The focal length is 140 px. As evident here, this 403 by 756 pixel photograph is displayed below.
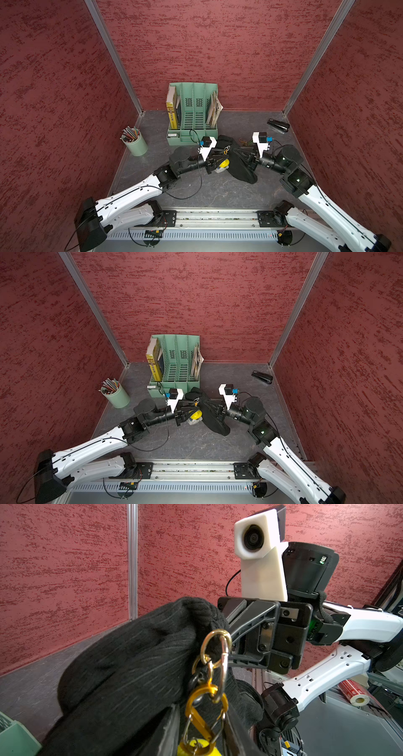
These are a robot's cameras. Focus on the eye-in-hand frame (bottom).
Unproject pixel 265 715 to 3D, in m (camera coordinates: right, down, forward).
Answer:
(0.174, 0.214, 0.377)

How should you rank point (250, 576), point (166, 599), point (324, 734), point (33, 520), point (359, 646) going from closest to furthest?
1. point (250, 576)
2. point (359, 646)
3. point (33, 520)
4. point (324, 734)
5. point (166, 599)

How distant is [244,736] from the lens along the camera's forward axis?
0.07 m

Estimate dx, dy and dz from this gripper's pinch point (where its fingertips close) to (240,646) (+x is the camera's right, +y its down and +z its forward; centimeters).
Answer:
(4.3, -3.3, 5.5)

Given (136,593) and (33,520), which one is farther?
(136,593)

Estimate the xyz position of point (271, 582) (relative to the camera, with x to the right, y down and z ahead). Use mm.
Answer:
(75, -45, 148)

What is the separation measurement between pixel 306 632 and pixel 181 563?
2.090 feet

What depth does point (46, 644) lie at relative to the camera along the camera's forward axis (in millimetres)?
509

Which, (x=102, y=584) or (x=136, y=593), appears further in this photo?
(x=136, y=593)

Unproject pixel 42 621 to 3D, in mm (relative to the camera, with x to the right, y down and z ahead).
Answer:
(-535, -24, 479)

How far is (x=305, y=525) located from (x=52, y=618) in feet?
3.04

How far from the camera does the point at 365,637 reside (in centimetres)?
28.1

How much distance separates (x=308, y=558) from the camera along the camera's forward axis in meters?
0.18

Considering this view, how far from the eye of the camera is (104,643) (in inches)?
3.09

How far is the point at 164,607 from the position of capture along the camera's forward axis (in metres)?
0.09

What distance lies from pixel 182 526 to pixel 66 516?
0.39m

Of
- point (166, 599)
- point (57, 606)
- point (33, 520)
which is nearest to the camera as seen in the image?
point (33, 520)

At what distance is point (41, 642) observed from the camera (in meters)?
0.49

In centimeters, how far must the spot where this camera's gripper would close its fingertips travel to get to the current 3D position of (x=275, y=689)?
37.3

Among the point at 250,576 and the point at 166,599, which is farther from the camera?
the point at 166,599

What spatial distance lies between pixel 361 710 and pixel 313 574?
769mm

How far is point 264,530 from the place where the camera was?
0.12m

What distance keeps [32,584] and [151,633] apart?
60.3 cm

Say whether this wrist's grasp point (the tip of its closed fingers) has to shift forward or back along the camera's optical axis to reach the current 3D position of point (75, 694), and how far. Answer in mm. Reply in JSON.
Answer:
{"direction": "back", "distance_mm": 23}

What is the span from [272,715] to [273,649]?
0.30m

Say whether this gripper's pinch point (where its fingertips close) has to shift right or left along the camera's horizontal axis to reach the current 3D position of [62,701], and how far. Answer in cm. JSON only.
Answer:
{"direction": "left", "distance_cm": 7.2}

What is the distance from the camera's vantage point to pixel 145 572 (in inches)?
29.47
